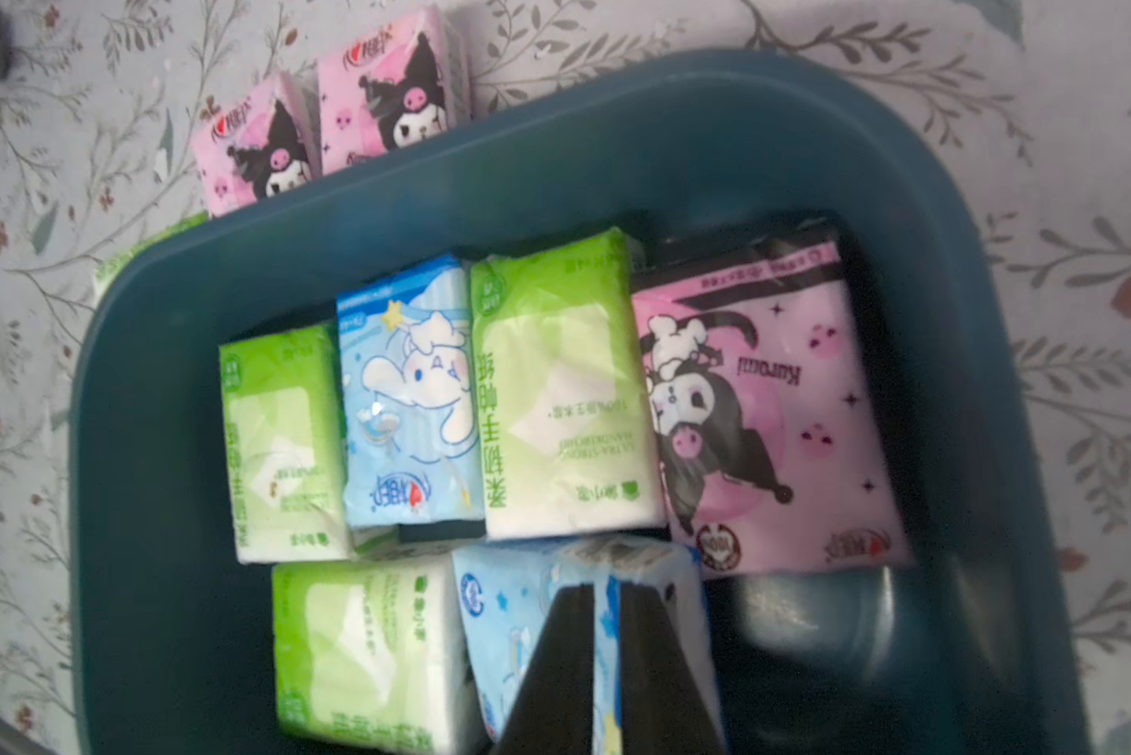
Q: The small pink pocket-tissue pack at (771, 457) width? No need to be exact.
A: I'd estimate 2in.
